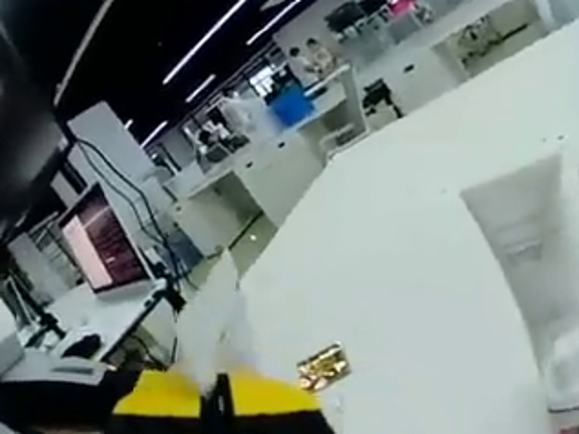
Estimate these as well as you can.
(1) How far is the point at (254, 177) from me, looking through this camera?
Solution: It's about 318.0 cm away.
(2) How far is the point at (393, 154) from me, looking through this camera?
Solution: It's about 94.2 cm away.
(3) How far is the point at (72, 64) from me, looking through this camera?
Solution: It's about 324.6 cm away.
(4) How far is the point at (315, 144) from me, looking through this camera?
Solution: It's about 289.1 cm away.
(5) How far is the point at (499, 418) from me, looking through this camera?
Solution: It's about 23.9 cm away.
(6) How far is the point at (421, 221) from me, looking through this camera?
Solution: It's about 58.7 cm away.
